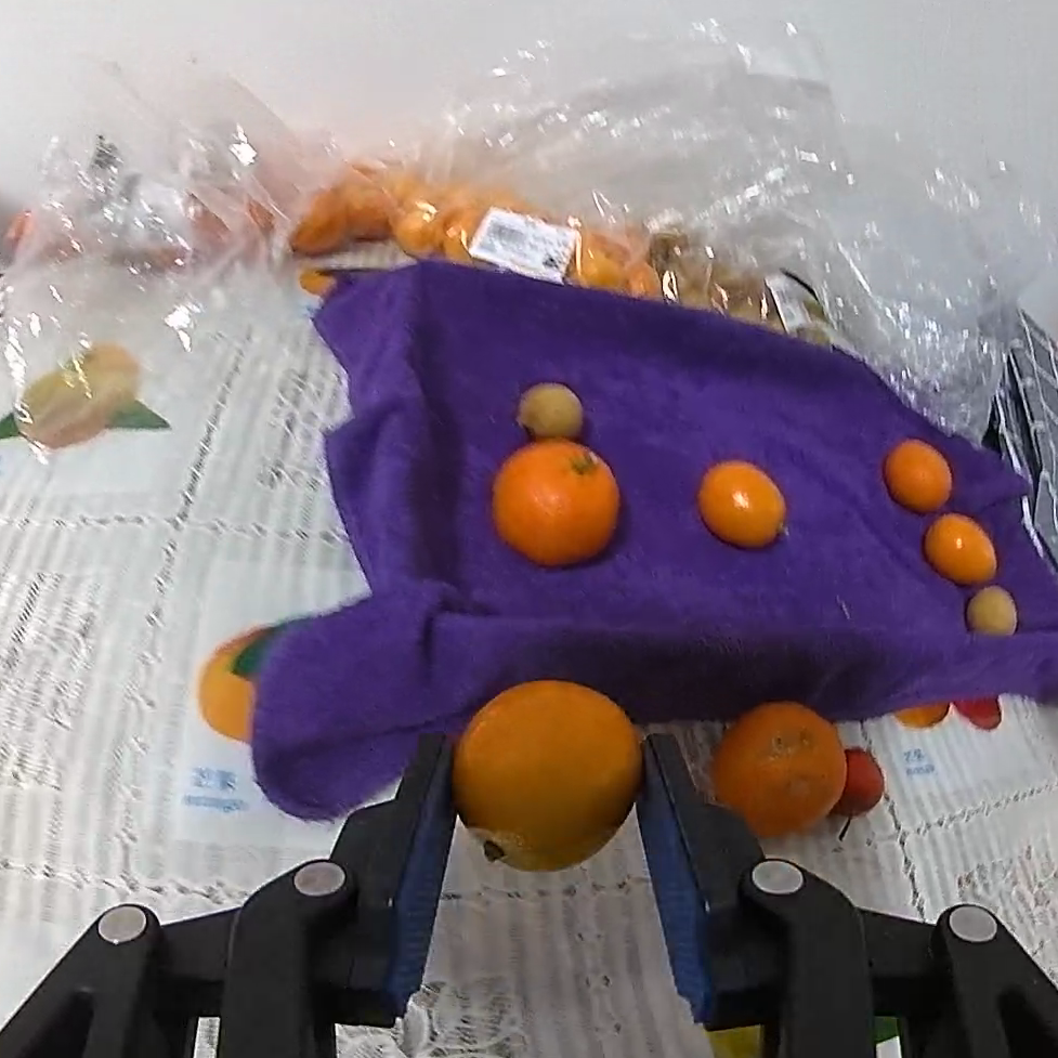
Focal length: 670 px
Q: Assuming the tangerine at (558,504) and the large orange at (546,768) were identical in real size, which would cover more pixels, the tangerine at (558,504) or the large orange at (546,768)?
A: the large orange
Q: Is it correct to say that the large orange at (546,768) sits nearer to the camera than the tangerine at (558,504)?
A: yes
